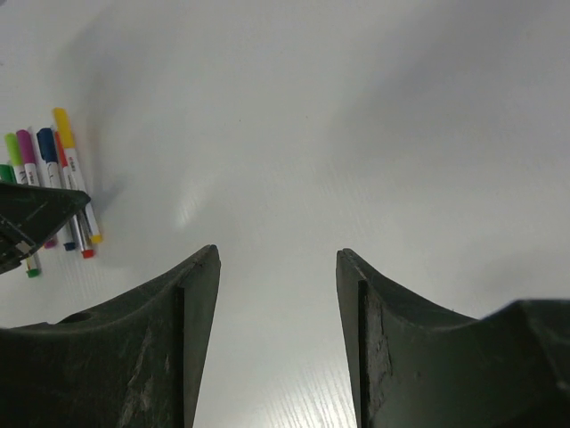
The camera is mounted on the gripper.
Prompt: Give the horizontal offset in the image from the fingertips to the yellow cap at <60, 116>.
Response: 25.1 centimeters left

Prompt: Would moving the gripper 60 centimeters in its pointing direction leave it still before the yellow cap at <60, 116>? Reply YES or NO.
Response: NO

